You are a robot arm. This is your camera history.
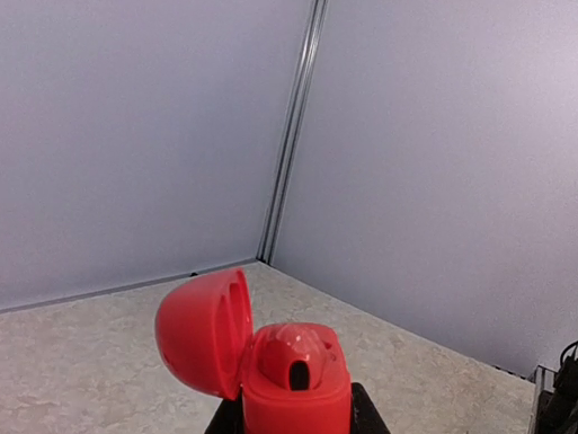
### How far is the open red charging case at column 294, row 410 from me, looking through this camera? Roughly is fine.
61 mm

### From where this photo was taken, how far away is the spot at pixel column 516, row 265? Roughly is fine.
717 mm

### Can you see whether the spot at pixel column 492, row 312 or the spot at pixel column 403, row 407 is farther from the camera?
the spot at pixel column 492, row 312

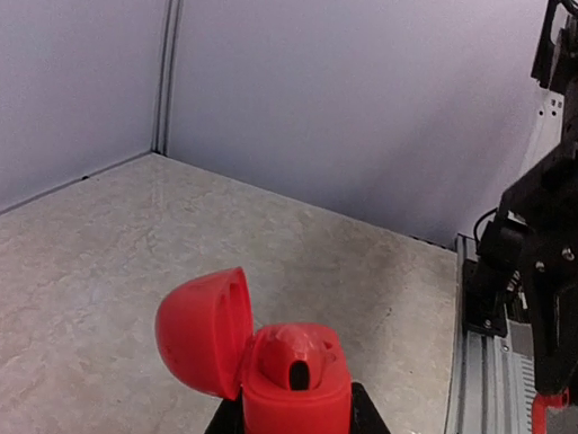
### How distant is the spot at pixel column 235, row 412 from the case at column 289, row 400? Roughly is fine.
17 mm

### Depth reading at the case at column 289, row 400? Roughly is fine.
62 mm

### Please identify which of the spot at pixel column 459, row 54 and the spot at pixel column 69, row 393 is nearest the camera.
the spot at pixel column 69, row 393

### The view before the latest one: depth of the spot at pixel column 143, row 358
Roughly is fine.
515 mm

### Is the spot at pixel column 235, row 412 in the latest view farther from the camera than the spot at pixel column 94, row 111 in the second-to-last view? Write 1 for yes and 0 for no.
0

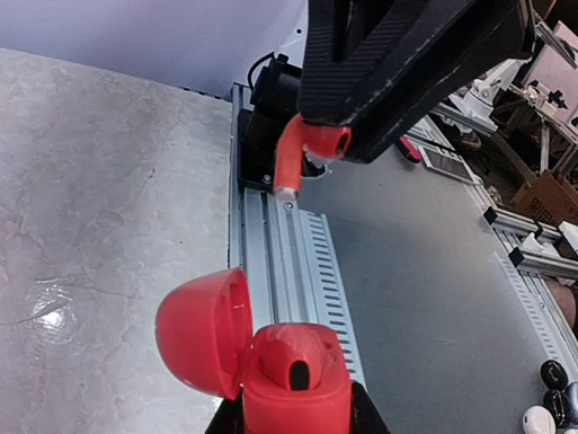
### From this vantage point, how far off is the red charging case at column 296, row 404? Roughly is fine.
61 mm

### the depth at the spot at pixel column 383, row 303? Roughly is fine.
439 mm

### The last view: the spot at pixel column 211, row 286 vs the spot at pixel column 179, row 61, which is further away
the spot at pixel column 179, row 61

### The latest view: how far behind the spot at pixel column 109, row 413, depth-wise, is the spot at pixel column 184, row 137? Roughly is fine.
293 mm

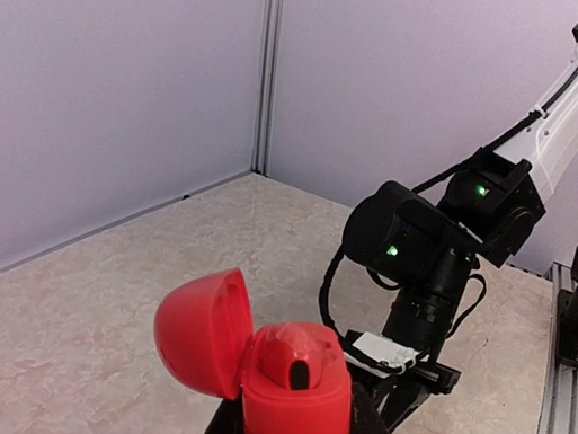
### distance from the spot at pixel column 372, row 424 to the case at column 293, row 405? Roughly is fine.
20 mm

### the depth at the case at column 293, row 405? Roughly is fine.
62 mm

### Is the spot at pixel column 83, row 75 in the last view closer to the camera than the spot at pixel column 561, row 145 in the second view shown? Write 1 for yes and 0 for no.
0

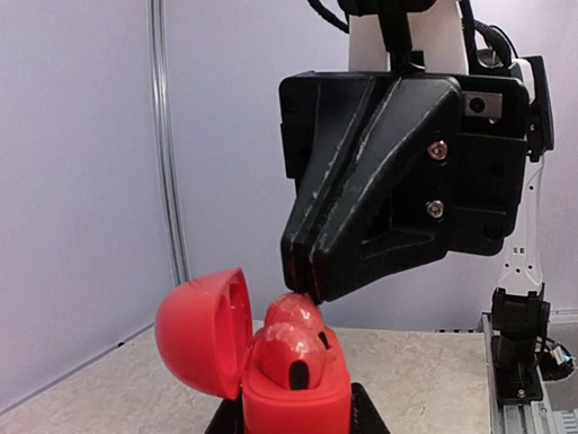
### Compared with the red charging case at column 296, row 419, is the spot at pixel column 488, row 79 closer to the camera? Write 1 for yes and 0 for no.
0

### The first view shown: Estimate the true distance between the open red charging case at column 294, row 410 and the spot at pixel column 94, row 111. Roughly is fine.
642 mm

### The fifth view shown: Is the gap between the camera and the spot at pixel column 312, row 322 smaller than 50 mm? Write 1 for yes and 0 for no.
0

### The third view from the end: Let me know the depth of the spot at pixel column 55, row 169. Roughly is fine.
392 mm

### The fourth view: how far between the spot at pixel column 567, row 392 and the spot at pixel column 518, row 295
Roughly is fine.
216 mm

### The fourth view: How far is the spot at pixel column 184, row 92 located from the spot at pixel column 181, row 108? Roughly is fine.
34 mm

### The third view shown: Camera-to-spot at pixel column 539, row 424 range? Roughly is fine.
349 mm

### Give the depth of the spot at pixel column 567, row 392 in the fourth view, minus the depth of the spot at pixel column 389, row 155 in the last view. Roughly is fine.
281 mm

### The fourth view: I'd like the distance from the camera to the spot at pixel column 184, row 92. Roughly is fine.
747 mm

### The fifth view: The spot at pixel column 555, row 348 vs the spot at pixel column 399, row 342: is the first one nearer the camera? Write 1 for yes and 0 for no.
1

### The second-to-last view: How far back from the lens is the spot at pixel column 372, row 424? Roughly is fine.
70 mm

